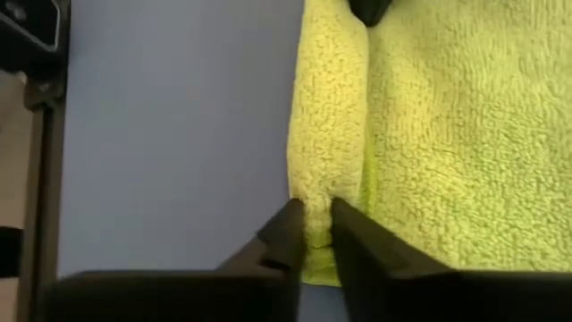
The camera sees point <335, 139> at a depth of 4 inches.
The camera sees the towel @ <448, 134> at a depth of 4 inches.
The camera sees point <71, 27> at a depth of 7 inches.
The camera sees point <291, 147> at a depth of 4 inches.
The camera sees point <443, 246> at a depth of 4 inches.
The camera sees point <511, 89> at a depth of 4 inches.
